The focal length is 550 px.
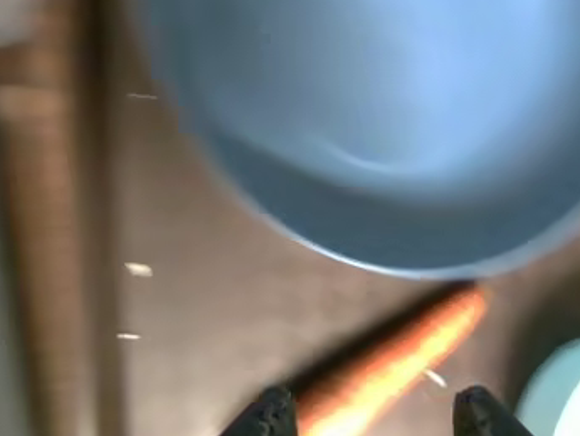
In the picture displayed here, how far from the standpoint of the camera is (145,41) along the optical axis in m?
0.222

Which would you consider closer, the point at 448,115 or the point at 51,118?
the point at 51,118

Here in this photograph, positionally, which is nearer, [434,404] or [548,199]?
[548,199]

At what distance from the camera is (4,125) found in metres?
0.213

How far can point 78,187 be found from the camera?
217 mm

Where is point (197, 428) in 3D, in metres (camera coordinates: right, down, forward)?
(-0.036, 0.084, 0.224)

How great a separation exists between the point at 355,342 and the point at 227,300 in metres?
0.057

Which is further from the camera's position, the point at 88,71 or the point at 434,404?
the point at 434,404

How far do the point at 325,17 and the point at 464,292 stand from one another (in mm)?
132

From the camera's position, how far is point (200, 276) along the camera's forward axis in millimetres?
225

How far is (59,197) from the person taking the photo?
216mm

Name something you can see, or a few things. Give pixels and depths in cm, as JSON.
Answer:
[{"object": "carrot", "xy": [392, 364], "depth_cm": 21.6}]

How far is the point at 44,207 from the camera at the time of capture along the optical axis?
0.704ft

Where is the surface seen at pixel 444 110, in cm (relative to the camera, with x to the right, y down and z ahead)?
(7.0, -4.9, 24.0)

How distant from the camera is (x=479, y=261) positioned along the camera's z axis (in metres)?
0.190

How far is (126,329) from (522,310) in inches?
6.89

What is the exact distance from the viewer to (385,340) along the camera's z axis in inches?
9.22

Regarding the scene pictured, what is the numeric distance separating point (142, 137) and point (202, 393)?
10.4cm
